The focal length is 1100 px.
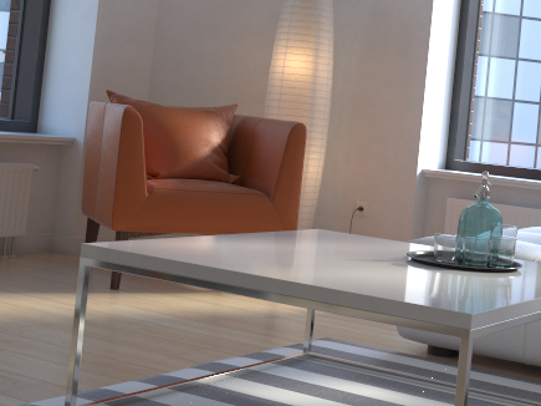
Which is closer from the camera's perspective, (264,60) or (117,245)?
(117,245)

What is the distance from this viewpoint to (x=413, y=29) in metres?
6.03

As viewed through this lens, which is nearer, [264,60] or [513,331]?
[513,331]

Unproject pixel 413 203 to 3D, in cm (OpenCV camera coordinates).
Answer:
(78, 1, 605)

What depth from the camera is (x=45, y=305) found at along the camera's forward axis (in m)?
4.46

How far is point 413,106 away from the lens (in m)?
6.04

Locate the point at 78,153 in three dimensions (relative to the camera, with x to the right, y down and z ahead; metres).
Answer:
(-0.98, -0.26, 5.89)

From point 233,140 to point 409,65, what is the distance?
1115 millimetres

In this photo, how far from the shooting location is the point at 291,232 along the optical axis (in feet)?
11.8

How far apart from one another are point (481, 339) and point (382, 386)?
0.55 meters

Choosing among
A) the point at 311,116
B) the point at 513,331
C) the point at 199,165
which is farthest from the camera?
the point at 311,116

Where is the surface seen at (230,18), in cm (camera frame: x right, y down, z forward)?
(-23, -104, 625)

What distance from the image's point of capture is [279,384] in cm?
340

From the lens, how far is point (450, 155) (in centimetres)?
628

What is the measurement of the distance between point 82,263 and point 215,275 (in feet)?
1.38

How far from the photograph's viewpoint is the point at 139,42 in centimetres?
610

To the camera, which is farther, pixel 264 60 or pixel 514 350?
pixel 264 60

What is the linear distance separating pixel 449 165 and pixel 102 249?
375 centimetres

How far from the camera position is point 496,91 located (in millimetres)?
6244

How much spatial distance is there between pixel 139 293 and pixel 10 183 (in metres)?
1.08

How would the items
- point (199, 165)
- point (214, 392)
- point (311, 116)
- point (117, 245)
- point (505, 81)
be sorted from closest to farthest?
point (117, 245) < point (214, 392) < point (199, 165) < point (311, 116) < point (505, 81)

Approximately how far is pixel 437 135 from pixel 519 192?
2.01ft

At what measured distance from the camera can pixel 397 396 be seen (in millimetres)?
3345
